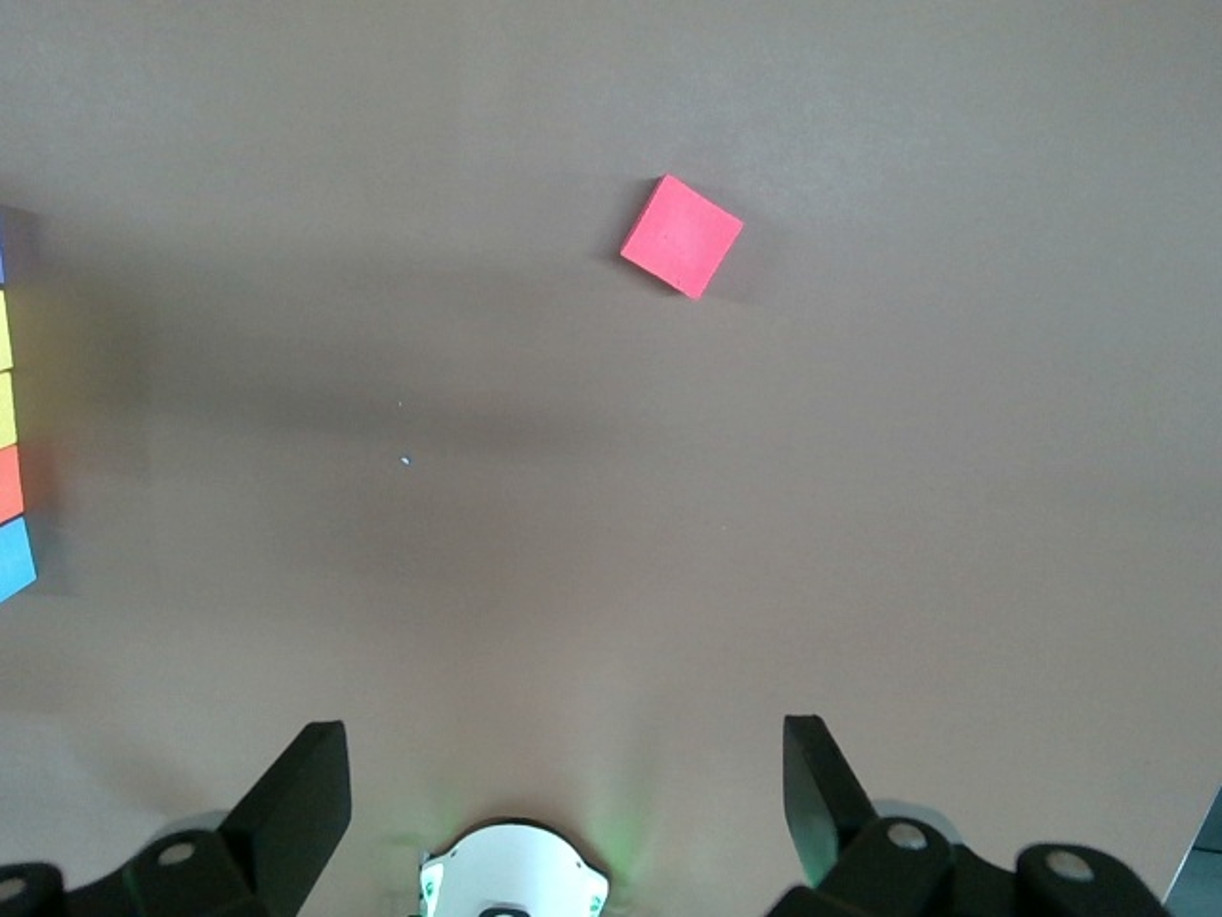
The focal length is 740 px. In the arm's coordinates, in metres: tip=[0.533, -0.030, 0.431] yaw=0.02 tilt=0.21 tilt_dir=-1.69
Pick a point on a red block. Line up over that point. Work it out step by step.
Red block: at (680, 237)
Where the gripper would land: (610, 361)
Offset right in the image ≈ 0.050 m
Offset up in the image ≈ 0.093 m
Image right, in the arm's axes = (cos(yaw), sin(yaw)) = (cos(0.02), sin(0.02)) = (1.000, 0.020)
Image up, in the arm's axes = (-sin(yaw), cos(yaw)) = (-0.020, 1.000)
Move = offset right × image right + offset up × image up = 0.050 × (1.000, 0.020) + 0.093 × (-0.020, 1.000) = (0.048, 0.094) m
Goal = tip + move = (0.533, -0.030) + (0.048, 0.094) = (0.581, 0.064) m
Distance to move = √(0.048² + 0.094²) = 0.106 m
Lined up already (within 0.02 m)? 0.106 ≥ 0.02, so no
